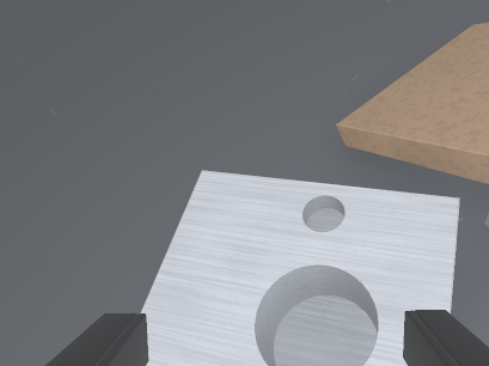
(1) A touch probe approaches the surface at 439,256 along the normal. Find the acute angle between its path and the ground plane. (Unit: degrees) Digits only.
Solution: 90
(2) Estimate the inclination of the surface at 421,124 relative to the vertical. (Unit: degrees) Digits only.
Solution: 60
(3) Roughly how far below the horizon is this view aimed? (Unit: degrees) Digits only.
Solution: 51
